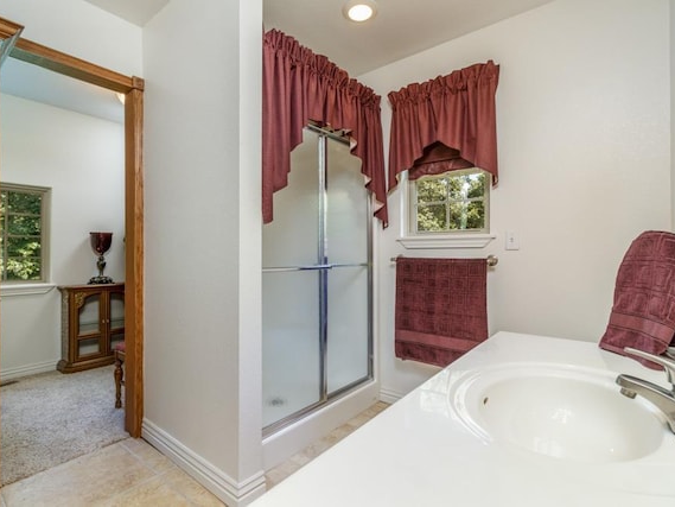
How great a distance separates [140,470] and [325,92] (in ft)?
7.75

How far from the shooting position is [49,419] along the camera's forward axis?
2.41 m

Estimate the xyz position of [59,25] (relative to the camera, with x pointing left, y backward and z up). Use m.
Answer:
(1.47, -1.86, 1.21)

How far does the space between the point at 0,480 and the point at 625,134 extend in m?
3.61

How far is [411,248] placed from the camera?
2.52 m

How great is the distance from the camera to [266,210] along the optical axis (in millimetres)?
1722

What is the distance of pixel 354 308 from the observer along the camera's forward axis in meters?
2.67

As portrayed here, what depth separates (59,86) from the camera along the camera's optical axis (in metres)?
3.06

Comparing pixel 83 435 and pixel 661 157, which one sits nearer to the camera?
pixel 661 157

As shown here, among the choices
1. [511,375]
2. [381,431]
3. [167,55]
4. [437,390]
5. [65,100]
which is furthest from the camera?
[65,100]

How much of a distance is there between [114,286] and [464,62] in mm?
3797

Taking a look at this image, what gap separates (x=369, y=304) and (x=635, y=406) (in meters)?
1.84

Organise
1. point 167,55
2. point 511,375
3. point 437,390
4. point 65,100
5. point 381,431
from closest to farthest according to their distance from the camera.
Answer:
1. point 381,431
2. point 437,390
3. point 511,375
4. point 167,55
5. point 65,100

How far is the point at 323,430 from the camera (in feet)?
7.25

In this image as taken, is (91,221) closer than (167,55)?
No

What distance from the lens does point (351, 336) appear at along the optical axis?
2656 mm

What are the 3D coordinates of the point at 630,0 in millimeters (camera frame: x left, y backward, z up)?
(-1459, -1737, 1257)

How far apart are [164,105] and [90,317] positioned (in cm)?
265

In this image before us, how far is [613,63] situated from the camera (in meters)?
1.78

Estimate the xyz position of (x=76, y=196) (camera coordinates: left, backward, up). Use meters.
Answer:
(2.71, -3.63, 0.59)

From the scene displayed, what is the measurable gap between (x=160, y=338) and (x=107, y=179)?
267 cm

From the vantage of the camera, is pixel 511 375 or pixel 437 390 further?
pixel 511 375

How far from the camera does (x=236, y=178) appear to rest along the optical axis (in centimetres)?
158
